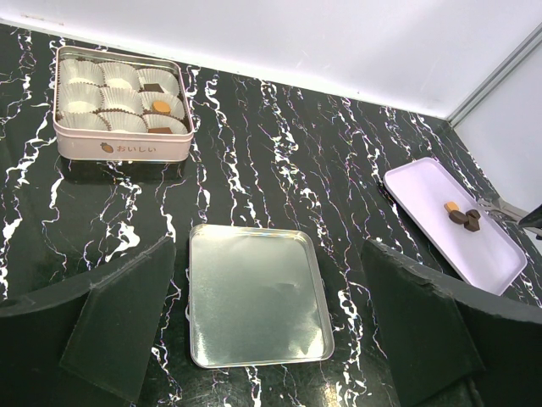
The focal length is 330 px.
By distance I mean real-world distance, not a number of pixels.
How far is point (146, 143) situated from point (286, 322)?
0.314m

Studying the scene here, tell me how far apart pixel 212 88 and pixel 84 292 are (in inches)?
25.08

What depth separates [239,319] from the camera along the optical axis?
0.410 metres

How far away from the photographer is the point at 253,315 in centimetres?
41.9

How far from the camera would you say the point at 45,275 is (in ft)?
1.181

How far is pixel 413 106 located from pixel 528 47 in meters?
0.291

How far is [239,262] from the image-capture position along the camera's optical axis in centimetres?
45.5

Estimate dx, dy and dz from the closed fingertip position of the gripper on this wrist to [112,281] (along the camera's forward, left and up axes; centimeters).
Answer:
(-5.7, 4.3, -0.2)

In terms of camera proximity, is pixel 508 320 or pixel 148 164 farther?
pixel 148 164

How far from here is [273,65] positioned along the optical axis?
2.466 ft

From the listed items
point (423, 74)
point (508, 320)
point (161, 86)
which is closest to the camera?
point (508, 320)

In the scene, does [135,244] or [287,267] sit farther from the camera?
[287,267]

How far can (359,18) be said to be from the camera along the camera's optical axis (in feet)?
2.291

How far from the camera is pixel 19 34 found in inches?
21.86

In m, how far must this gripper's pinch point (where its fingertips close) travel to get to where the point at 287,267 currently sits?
0.337

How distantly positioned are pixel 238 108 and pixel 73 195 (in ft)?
1.135

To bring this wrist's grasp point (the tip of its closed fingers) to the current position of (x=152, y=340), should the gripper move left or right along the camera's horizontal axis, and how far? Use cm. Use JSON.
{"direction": "left", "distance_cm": 4.4}

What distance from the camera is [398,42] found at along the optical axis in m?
0.765

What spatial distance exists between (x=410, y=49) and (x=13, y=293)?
34.80 inches

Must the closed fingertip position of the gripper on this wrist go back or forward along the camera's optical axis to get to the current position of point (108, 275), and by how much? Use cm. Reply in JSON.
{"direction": "back", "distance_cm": 5.5}

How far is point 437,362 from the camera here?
0.084m

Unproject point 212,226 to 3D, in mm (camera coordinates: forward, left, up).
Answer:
(470, 84, -29)

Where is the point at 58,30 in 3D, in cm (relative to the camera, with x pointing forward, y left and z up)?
(59.1, 38.6, 31.9)

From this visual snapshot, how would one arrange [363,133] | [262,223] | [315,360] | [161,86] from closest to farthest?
[315,360] < [262,223] < [161,86] < [363,133]

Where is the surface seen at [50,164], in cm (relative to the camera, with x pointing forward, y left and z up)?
(43.8, 29.7, 5.6)

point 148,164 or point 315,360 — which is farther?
point 148,164

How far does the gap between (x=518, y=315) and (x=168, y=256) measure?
12.2cm
